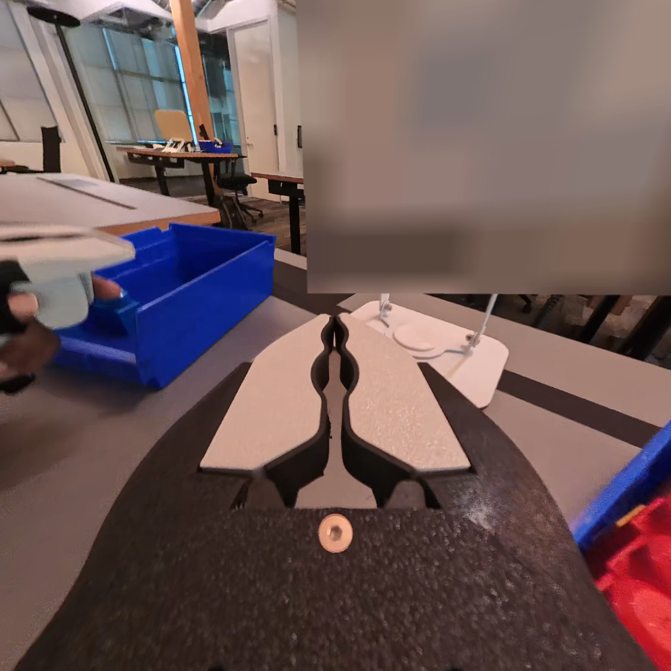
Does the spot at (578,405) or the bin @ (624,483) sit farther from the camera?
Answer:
The spot at (578,405)
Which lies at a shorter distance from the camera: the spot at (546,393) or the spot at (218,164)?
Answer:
The spot at (546,393)
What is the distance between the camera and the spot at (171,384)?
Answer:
Around 31.6 cm
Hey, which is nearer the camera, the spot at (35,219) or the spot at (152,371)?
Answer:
The spot at (152,371)
